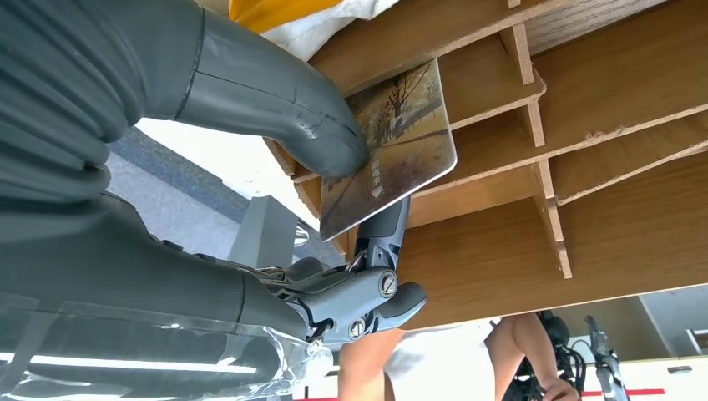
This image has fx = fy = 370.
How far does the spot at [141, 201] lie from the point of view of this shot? Approximately 1.86 metres
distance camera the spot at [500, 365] Approximately 0.95 metres
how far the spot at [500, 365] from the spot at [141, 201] Approximately 1.75 metres
